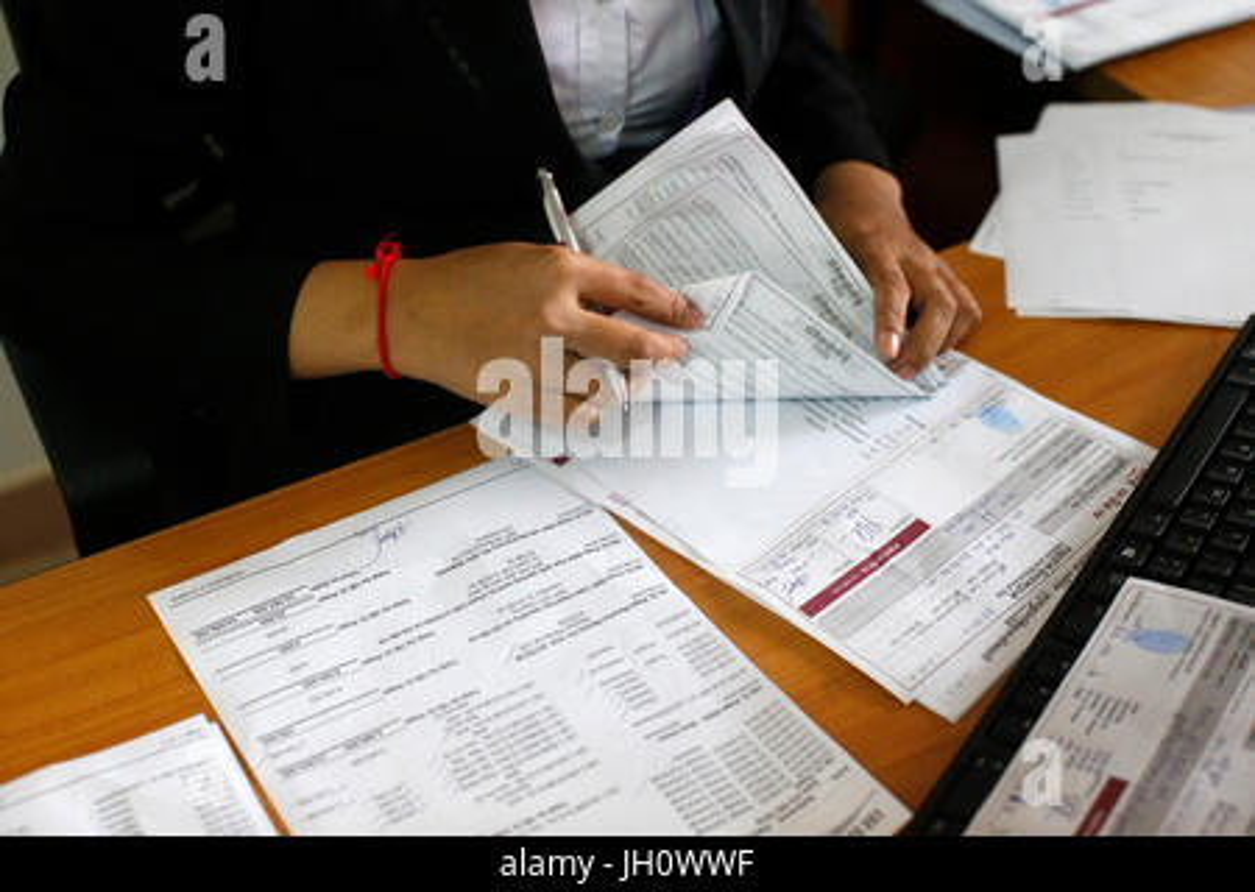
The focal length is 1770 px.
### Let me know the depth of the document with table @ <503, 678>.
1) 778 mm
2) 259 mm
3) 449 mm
1)

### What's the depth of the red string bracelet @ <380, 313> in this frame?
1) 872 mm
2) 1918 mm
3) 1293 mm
1)

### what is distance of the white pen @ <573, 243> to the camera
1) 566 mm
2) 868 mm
2)

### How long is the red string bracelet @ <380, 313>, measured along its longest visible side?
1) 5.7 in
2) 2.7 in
2)

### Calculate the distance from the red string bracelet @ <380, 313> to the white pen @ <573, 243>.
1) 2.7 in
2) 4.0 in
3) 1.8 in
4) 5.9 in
2)

